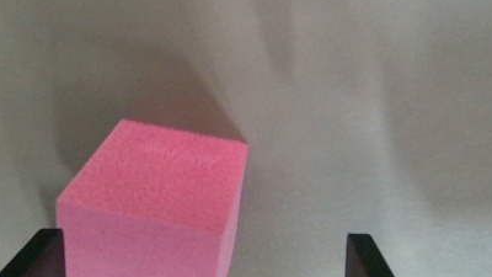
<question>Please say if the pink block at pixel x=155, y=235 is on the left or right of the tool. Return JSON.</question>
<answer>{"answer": "left"}</answer>
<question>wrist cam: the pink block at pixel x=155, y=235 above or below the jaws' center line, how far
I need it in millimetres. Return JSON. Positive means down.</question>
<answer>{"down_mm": -8}</answer>
